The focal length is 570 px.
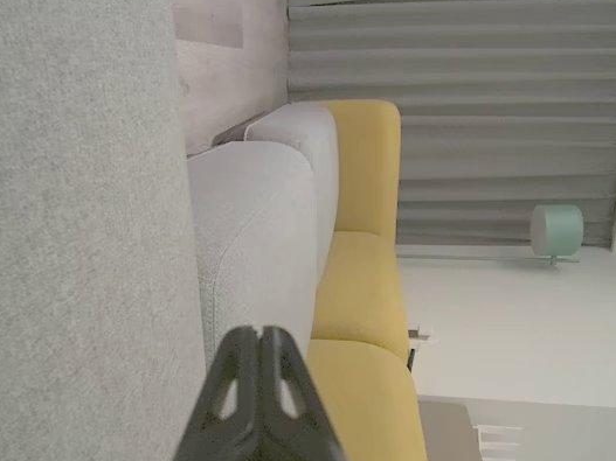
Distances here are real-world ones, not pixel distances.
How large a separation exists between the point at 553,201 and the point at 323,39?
171.3 centimetres

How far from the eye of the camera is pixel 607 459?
6.625 ft

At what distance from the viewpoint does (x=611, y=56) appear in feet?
11.318

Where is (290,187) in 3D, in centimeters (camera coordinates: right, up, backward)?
(-3.8, 8.8, -120.3)

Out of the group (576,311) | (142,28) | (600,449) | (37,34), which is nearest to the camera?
(37,34)

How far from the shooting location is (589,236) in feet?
12.213

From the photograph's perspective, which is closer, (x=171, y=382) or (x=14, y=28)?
(x=14, y=28)

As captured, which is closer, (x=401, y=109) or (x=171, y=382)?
(x=171, y=382)

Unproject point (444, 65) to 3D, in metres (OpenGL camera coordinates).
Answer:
(0.785, 0.949, -3.533)

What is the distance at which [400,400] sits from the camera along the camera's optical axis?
146.2cm

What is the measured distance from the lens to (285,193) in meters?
1.121

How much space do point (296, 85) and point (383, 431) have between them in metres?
2.690

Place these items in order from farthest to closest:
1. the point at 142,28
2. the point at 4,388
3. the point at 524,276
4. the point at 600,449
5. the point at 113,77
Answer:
the point at 524,276, the point at 600,449, the point at 142,28, the point at 113,77, the point at 4,388

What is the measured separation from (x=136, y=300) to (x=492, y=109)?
356.9cm

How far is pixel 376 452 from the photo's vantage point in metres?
1.223

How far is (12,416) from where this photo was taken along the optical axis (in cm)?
17.3

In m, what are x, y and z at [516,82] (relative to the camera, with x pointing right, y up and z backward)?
(1.190, 0.846, -3.521)

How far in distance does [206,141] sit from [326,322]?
68.6 centimetres

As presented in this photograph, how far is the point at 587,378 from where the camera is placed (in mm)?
2151

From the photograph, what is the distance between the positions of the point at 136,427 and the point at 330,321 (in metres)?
1.593

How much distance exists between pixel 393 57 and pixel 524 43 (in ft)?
2.383

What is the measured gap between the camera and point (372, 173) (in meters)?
2.862
